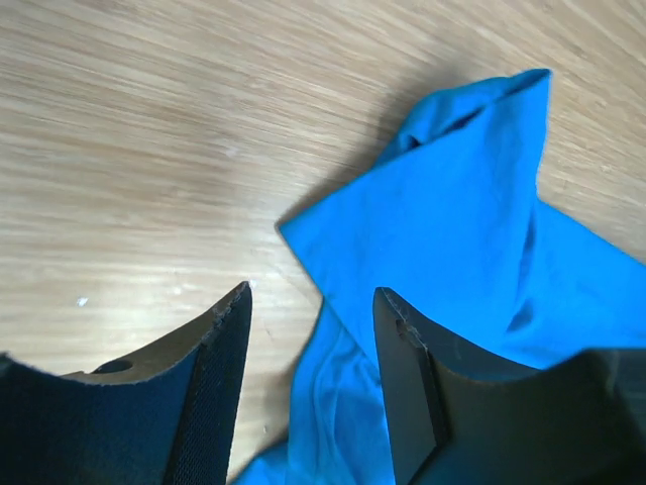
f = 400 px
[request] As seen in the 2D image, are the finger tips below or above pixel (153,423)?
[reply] above
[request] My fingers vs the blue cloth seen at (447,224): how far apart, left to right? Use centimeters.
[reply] 7.8 cm to the right
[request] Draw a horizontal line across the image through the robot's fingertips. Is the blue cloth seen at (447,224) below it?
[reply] no
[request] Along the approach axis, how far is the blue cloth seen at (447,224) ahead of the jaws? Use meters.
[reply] 0.079 m
